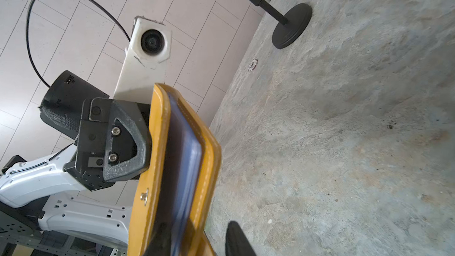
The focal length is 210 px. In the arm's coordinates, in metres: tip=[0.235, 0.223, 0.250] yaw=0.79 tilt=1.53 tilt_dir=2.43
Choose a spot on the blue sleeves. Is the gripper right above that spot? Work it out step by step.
Blue sleeves: at (185, 164)
Spot straight below the gripper: (197, 230)
Error right in the image ≈ 0.016 m, ignoring height (the point only appears left of the landing spot because of the viewpoint)
Error up in the image ≈ 0.015 m
Image right, in the arm's axes = (cos(yaw), sin(yaw)) = (cos(0.79), sin(0.79)) = (0.704, 0.710)
Image up, in the arm's axes = (-sin(yaw), cos(yaw)) = (-0.710, 0.704)
Move = error right × image right + error up × image up = 0.016 × (0.704, 0.710) + 0.015 × (-0.710, 0.704) = (0.001, 0.022) m
New position = tip + move = (0.235, 0.223) + (0.001, 0.022) = (0.236, 0.245) m
Length of the move = √(0.001² + 0.022²) = 0.022 m
Lined up (within 0.02 m)? 0.022 ≥ 0.02, so no
